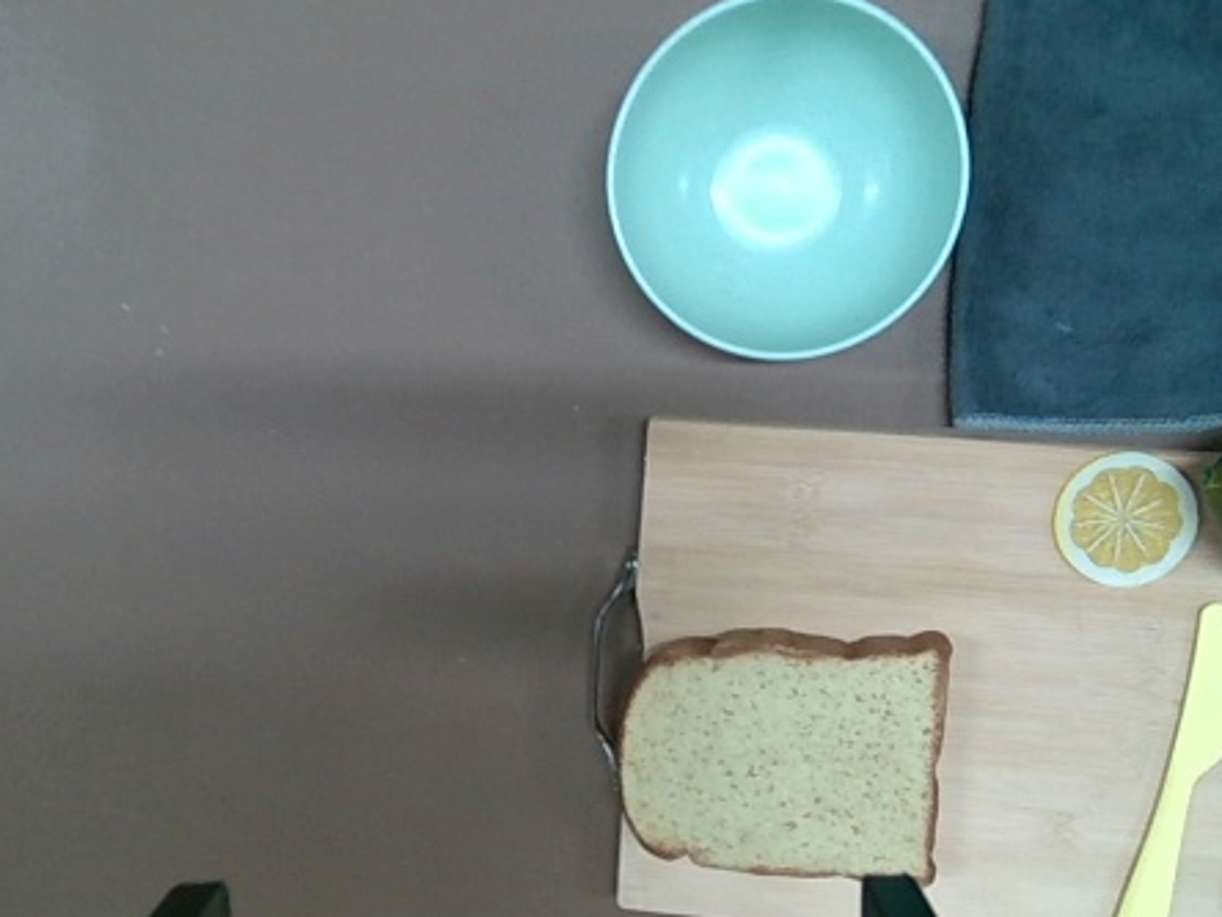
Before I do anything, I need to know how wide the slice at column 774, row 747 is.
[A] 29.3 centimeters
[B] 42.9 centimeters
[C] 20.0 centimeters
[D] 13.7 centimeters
D
